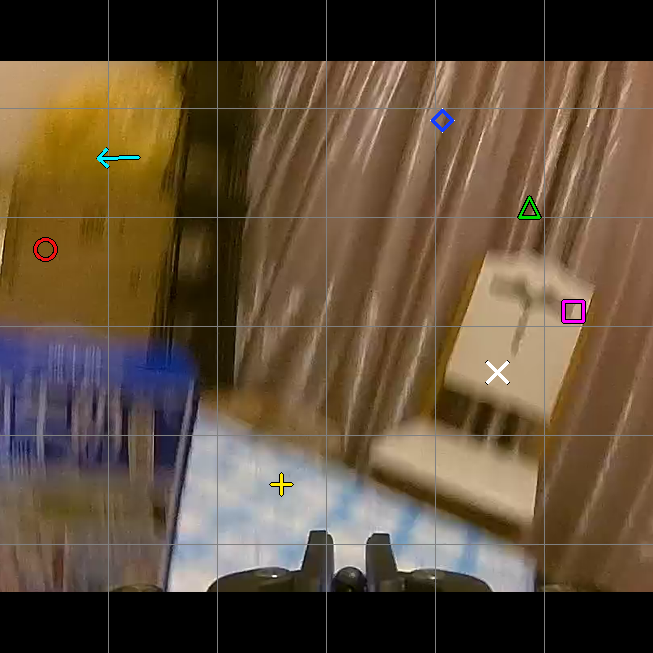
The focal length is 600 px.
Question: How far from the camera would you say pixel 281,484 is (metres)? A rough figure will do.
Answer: approximately 1.0 m

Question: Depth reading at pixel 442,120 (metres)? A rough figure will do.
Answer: approximately 1.7 m

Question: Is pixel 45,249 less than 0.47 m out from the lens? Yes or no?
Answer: no

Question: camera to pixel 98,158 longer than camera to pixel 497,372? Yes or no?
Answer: no

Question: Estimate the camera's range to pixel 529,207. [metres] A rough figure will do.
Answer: approximately 1.7 m

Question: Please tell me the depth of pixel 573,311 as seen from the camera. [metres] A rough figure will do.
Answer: approximately 1.6 m

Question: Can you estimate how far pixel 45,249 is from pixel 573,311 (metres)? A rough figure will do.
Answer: approximately 1.3 m

